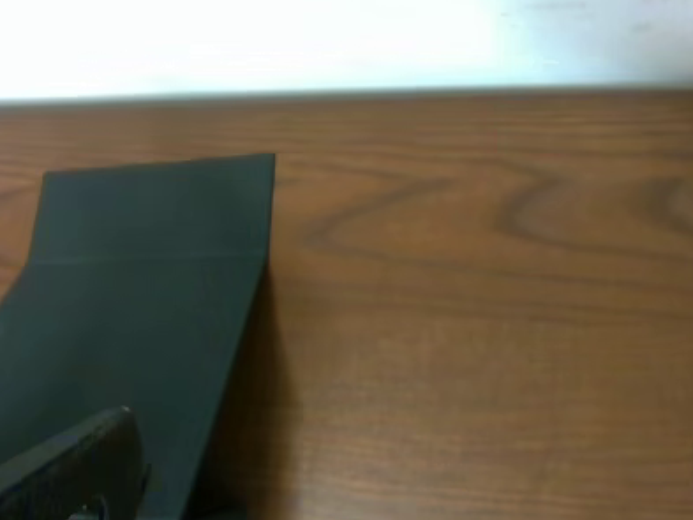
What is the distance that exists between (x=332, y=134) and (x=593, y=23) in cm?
19.4

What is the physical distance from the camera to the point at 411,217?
392 millimetres

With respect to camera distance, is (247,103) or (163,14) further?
(247,103)

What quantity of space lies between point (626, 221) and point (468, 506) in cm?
20.3

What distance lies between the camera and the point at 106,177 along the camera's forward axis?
0.474 m

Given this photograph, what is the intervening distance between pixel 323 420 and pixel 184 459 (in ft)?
0.293

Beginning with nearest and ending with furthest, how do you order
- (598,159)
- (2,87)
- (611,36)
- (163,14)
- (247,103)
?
(611,36), (598,159), (163,14), (247,103), (2,87)

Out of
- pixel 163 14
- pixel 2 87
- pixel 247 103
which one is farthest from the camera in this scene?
pixel 2 87

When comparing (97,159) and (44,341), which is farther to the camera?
(97,159)

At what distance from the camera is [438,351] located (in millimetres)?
365

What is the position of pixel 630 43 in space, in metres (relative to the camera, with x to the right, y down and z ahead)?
(0.182, -0.139, 0.344)

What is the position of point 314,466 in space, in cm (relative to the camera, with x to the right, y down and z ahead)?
(-1.9, 13.0, 37.0)

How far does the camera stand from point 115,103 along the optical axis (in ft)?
1.624

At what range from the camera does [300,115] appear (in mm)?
439

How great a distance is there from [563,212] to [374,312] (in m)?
0.141

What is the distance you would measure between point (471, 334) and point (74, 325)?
0.270 m

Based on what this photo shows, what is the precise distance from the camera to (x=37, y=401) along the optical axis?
1.240 ft

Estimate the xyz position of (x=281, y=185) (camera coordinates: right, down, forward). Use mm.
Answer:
(-47, -55, 429)

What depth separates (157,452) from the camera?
33.2 centimetres

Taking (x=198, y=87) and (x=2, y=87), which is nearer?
(x=198, y=87)

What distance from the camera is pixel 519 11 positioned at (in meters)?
0.335

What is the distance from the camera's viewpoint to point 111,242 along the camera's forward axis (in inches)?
17.85

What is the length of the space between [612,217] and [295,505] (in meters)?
0.272
